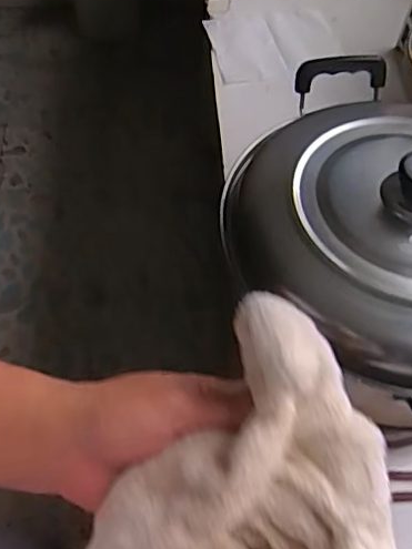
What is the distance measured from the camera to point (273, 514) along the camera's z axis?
29.6 centimetres

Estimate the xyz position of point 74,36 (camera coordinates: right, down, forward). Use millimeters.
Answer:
(-448, -819, 2027)

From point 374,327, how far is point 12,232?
4.327ft

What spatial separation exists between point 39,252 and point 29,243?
0.03 m

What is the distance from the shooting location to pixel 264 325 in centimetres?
28.9

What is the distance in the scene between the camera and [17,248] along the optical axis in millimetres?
1555

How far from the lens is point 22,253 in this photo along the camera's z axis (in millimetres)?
1564

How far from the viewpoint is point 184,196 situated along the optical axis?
1.88 meters

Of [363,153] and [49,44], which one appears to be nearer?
[363,153]

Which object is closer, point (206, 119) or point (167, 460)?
point (167, 460)

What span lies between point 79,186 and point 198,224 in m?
0.37

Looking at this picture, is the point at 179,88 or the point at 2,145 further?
the point at 179,88

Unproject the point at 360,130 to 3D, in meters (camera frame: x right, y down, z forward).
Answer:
(0.132, -0.126, 0.528)

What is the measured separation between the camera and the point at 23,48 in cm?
202.7

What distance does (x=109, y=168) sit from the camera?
1879 mm

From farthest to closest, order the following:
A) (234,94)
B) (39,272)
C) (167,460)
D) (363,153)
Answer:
1. (39,272)
2. (234,94)
3. (363,153)
4. (167,460)

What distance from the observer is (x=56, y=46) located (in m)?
2.03

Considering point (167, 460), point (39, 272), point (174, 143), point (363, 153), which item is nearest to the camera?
point (167, 460)

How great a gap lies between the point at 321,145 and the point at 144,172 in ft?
4.70

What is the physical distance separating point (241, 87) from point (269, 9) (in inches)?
7.48

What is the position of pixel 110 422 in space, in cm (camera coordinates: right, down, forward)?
(-4.6, 6.8, 30.6)

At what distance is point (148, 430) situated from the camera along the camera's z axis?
12.07 inches

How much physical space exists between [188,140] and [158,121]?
0.376 feet
